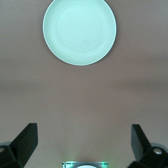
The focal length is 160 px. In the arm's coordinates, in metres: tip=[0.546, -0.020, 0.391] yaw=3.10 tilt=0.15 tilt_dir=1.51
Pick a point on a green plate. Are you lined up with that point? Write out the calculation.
Green plate: at (79, 27)
Spot straight below the gripper: (92, 57)
Error right in the image: about -0.038 m
Error up in the image: about 0.096 m
Image right, in the arm's axes = (cos(yaw), sin(yaw)) = (cos(3.10), sin(3.10)) = (-0.999, 0.042)
Image up, in the arm's axes = (-sin(yaw), cos(yaw)) = (-0.042, -0.999)
Move = error right * image right + error up * image up = -0.038 * (-0.999, 0.042) + 0.096 * (-0.042, -0.999) = (0.034, -0.098) m
Goal = tip + move = (0.546, -0.020) + (0.034, -0.098) = (0.580, -0.118) m
Length of the move = sqrt(0.034^2 + (-0.098)^2) = 0.104 m
Lined up (within 0.02 m)? 0.104 >= 0.02, so no
